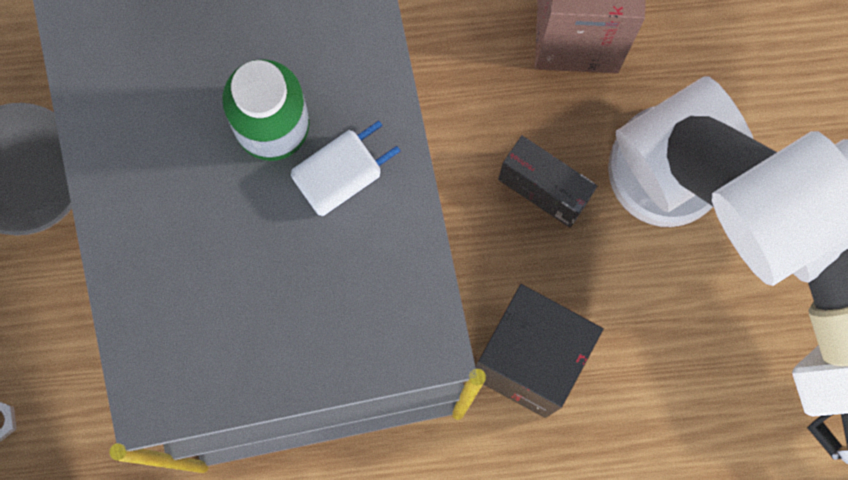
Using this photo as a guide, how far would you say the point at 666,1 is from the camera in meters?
1.777

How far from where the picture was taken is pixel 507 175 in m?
1.706

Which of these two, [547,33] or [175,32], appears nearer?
[175,32]

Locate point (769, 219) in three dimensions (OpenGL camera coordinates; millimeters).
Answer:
(238, 14, -1404)

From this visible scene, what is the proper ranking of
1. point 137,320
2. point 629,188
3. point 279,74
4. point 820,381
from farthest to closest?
point 629,188, point 820,381, point 137,320, point 279,74

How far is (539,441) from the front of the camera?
67.98 inches

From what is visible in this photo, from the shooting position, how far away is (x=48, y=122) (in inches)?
68.17

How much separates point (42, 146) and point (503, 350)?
0.470 m

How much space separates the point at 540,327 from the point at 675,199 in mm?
162

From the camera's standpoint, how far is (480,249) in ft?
5.733

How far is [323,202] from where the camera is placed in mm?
1220

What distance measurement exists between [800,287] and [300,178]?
0.662 metres

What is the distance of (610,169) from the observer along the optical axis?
1737 mm

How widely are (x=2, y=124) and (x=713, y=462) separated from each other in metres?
0.669

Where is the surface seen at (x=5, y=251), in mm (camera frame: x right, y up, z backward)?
(-358, -10, -1744)

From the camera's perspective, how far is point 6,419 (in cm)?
170.9

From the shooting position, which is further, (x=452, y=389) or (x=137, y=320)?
(x=452, y=389)

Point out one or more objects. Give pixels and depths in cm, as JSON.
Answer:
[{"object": "plug", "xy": [339, 170], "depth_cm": 122.2}, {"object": "box", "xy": [546, 181], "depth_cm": 166.4}]
